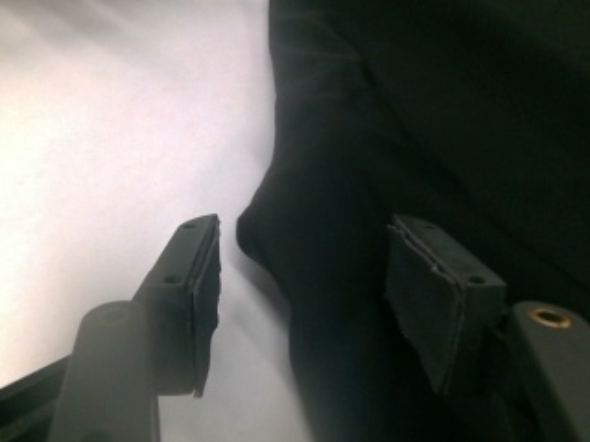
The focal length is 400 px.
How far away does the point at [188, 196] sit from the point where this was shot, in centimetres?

13.5 centimetres from the camera.

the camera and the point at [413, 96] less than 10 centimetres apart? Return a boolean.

False

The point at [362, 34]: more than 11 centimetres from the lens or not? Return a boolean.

True

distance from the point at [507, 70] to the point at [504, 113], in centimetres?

Approximately 2.0 centimetres.

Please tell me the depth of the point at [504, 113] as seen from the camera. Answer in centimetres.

Approximately 16.7 centimetres.

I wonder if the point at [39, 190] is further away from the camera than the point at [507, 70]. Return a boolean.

False

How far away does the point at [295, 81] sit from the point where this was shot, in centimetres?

It's about 16.1 centimetres away.

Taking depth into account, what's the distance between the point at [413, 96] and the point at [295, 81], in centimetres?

My estimate is 4.9 centimetres.

